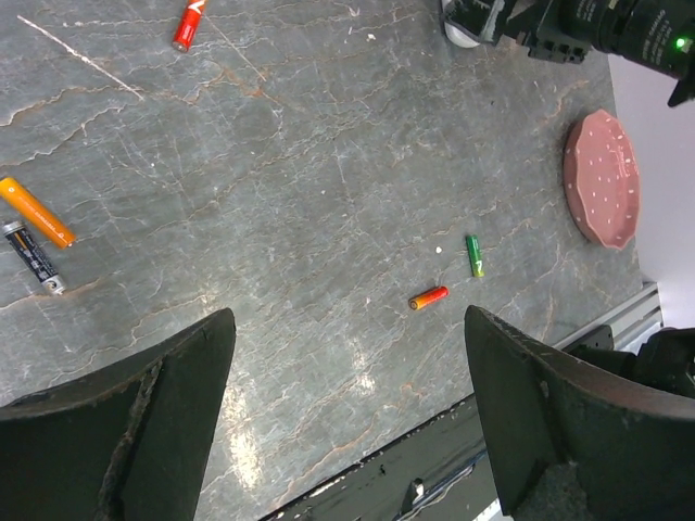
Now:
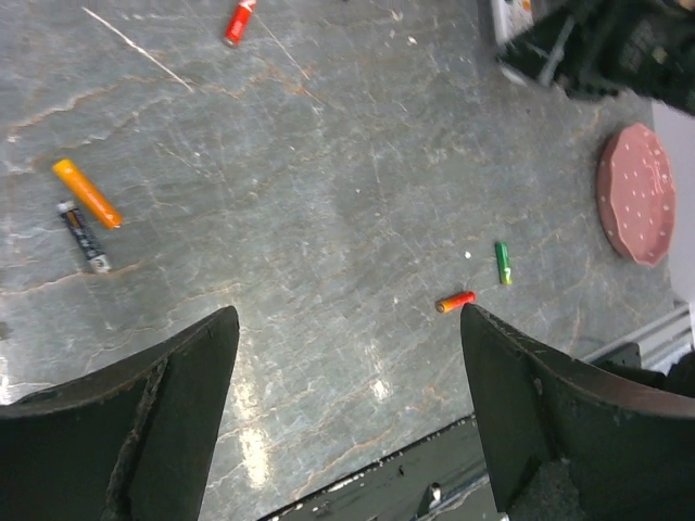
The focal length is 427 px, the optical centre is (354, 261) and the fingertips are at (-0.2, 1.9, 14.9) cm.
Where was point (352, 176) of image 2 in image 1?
[316, 178]
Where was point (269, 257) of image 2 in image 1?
[235, 266]
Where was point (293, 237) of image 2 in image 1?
[259, 243]
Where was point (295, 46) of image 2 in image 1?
[250, 47]
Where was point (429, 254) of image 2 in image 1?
[399, 252]
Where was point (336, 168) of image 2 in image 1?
[299, 171]
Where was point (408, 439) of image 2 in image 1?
[388, 437]
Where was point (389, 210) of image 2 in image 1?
[356, 209]
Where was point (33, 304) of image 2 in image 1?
out of view
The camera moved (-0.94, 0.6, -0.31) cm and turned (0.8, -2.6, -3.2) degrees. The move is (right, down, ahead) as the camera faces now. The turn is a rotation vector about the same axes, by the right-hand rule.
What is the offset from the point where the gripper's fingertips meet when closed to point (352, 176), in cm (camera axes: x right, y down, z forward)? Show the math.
Match in image 1: (316, 178)
Lens distortion: small
With the camera's turn undone = (316, 178) rotated by (-0.8, 2.6, 3.2) degrees = (340, 183)
Disparity in x = 340 - 352 = -12 px
Pixels from centre = 340 - 354 = -14 px
Depth = (focal length * move right - pixels from centre * move ahead) / disparity = (427 * (-0.94) - (-14) * (-0.31)) / (-12) = (-401.38 - 4.34) / (-12) = -405.72 / (-12) = 33.8 cm
Right of the camera = (x - centre x) * depth / focal length = (352 - 354) * 33.8 / 427 = -0.2 cm
Down from the camera = (y - centre y) * depth / focal length = (176 - 261) * 33.8 / 427 = -6.7 cm
Offset = (right, down, depth) - fingertips = (-0.2, -6.7, 33.8) - (-0.2, 1.9, 14.9) = (0.0, -8.6, 18.9) cm
Would the fingertips close on that exact spot? no
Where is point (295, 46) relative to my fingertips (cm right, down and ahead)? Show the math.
Match in image 1: (250, 47)
Lens distortion: small, but there's too little parallax to triangulate reliably
Depth by eye ≈ 31.6 cm
Right of the camera ≈ -4.4 cm
Down from the camera ≈ -16.1 cm
Offset = (right, down, depth) - fingertips = (-4.4, -16.1, 31.6) - (-0.2, 1.9, 14.9) = (-4.2, -18.0, 16.7) cm
Would the fingertips close on that exact spot? no
